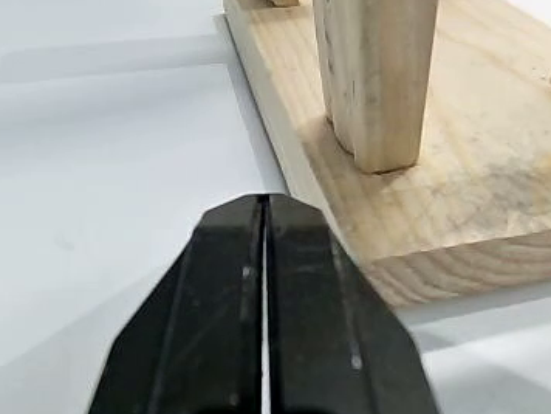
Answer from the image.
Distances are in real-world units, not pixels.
Euclidean distance the spot at pixel (500,245) to the spot at pixel (39,79)	23.4 centimetres
the spot at pixel (39,79) depth value	24.4 centimetres
estimated depth of the spot at pixel (500,245)	12.4 centimetres
the spot at pixel (133,341) or the spot at pixel (349,101) farther away	The spot at pixel (349,101)
the spot at pixel (304,168) distance to camera	14.6 centimetres
